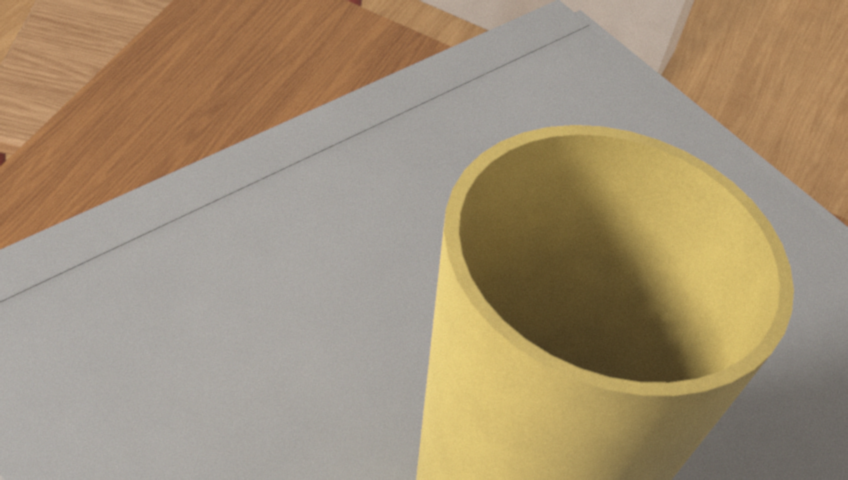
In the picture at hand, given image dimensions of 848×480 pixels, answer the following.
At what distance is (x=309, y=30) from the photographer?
1.416 meters

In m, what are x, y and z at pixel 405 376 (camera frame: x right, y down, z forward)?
(-0.005, 0.037, 0.394)

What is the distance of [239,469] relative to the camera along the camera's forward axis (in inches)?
14.40

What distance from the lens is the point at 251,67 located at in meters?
1.366

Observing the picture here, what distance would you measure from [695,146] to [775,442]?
11.6 cm

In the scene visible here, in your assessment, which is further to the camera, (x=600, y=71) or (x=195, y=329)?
(x=600, y=71)

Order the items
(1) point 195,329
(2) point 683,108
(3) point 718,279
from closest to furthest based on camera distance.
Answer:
1. (3) point 718,279
2. (1) point 195,329
3. (2) point 683,108

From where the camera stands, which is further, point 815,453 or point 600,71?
point 600,71

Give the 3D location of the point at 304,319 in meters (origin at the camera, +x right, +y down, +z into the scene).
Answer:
(-0.033, 0.022, 0.402)

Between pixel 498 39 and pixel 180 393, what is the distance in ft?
0.601

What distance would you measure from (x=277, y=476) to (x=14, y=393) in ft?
0.230

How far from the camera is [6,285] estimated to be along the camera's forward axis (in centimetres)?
39.1

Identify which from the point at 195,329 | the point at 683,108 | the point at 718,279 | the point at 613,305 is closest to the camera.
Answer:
the point at 718,279

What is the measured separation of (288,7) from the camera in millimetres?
1434

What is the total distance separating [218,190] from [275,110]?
0.914 metres

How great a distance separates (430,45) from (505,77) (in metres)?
0.957

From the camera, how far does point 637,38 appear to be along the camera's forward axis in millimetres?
2675

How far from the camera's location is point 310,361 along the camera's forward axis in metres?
0.392

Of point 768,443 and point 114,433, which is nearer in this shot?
point 114,433

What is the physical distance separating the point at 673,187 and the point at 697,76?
2.572 meters

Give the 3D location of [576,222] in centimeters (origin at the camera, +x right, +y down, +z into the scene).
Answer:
(3.5, -0.4, 33.4)

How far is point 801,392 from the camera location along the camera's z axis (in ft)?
1.360

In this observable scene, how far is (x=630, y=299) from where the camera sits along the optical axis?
1.128ft
